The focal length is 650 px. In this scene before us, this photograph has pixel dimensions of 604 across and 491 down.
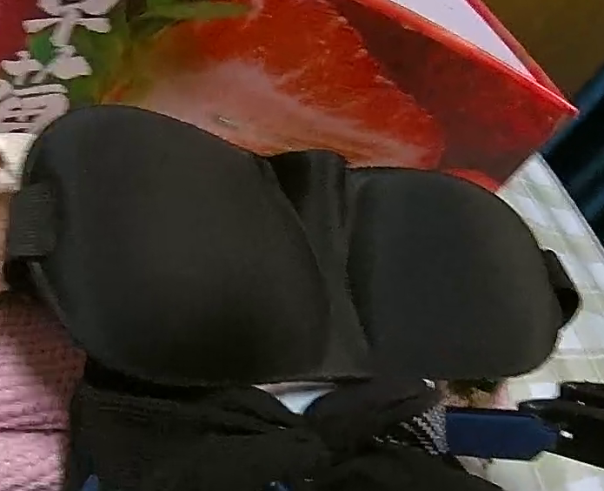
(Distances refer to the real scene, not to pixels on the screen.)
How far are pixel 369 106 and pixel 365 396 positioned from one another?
5.05 inches

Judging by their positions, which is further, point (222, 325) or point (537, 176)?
point (537, 176)

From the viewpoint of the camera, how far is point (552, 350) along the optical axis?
24.8 centimetres

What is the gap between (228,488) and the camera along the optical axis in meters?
0.15

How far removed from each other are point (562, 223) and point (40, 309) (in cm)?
50.8

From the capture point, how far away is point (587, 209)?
0.98 m

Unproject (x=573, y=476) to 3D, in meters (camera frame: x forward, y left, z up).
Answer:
(0.330, -0.159, -0.123)

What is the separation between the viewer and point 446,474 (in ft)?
0.62

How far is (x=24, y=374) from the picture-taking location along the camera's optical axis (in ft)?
0.55

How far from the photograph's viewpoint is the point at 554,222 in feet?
1.83

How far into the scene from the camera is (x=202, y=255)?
17.3 centimetres

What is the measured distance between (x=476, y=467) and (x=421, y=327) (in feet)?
0.33

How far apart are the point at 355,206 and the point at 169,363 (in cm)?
11.5

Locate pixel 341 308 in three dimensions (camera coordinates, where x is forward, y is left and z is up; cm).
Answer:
(22.2, -1.4, -2.1)

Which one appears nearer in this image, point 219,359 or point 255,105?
point 219,359

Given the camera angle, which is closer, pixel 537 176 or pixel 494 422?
pixel 494 422

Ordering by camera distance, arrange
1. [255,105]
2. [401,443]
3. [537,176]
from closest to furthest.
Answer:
[401,443] < [255,105] < [537,176]

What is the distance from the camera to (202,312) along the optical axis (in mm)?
168

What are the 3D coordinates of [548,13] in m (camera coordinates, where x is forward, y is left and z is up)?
(0.845, -0.361, 0.335)

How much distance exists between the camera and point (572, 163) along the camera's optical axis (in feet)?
3.24

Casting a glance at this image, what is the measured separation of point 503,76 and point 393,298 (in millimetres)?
120

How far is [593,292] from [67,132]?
466 millimetres

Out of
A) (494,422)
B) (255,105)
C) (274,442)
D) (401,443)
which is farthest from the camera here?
(255,105)
